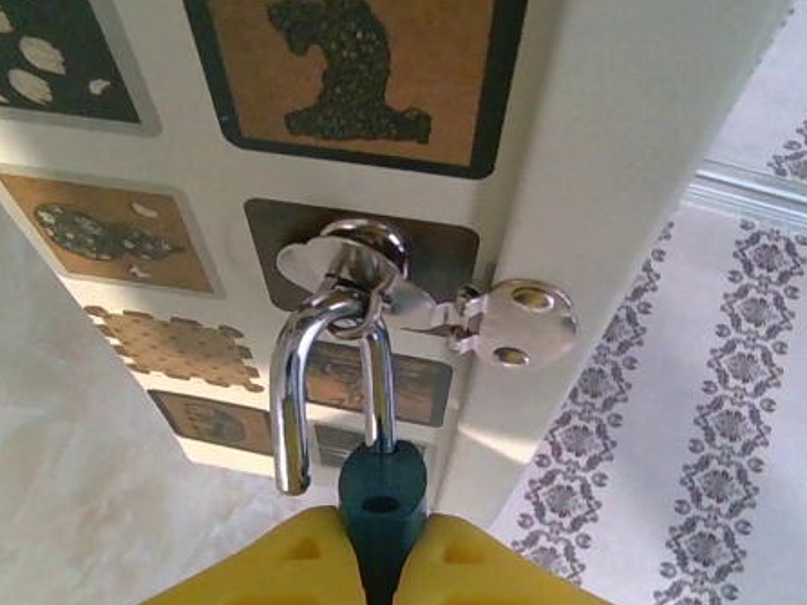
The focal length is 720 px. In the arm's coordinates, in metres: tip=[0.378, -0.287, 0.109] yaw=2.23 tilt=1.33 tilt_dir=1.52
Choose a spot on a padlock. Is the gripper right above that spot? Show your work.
Padlock: pixel (382, 497)
Going straight down, the gripper lands: left of the picture
Gap right in the picture: about 0.006 m
Gap up in the picture: about 0.014 m
Picture right, in the arm's axes = (cos(yaw), sin(yaw)) = (cos(2.23), sin(2.23)) = (-0.612, 0.790)
Picture up, in the arm's axes = (-sin(yaw), cos(yaw)) = (-0.790, -0.612)
Move = gap right * picture right + gap up * picture up = 0.006 * (-0.612, 0.790) + 0.014 * (-0.790, -0.612) = (-0.015, -0.004) m
New position = tip + move = (0.378, -0.287) + (-0.015, -0.004) = (0.363, -0.291) m
Length of the move = sqrt((-0.015)^2 + (-0.004)^2) = 0.016 m
Lined up (within 0.02 m)? 0.016 < 0.02, so yes
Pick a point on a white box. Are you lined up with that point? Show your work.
White box: pixel (657, 76)
Going straight down, the gripper lands: left of the picture
Gap right in the picture: about 0.031 m
Gap up in the picture: about 0.062 m
Picture right, in the arm's axes = (cos(yaw), sin(yaw)) = (cos(2.23), sin(2.23)) = (-0.612, 0.790)
Picture up, in the arm's axes = (-sin(yaw), cos(yaw)) = (-0.790, -0.612)
Move = gap right * picture right + gap up * picture up = 0.031 * (-0.612, 0.790) + 0.062 * (-0.790, -0.612) = (-0.068, -0.013) m
New position = tip + move = (0.378, -0.287) + (-0.068, -0.013) = (0.310, -0.300) m
Length of the move = sqrt((-0.068)^2 + (-0.013)^2) = 0.069 m
Lined up (within 0.02 m)? 0.069 >= 0.02, so no
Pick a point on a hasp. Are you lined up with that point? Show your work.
Hasp: pixel (503, 321)
Going straight down, the gripper lands: left of the picture
Gap right in the picture: about 0.027 m
Gap up in the picture: about 0.025 m
Picture right, in the arm's axes = (cos(yaw), sin(yaw)) = (cos(2.23), sin(2.23)) = (-0.612, 0.790)
Picture up, in the arm's axes = (-sin(yaw), cos(yaw)) = (-0.790, -0.612)
Move = gap right * picture right + gap up * picture up = 0.027 * (-0.612, 0.790) + 0.025 * (-0.790, -0.612) = (-0.036, 0.006) m
New position = tip + move = (0.378, -0.287) + (-0.036, 0.006) = (0.342, -0.281) m
Length of the move = sqrt((-0.036)^2 + 0.006^2) = 0.036 m
Lined up (within 0.02 m)? 0.036 >= 0.02, so no
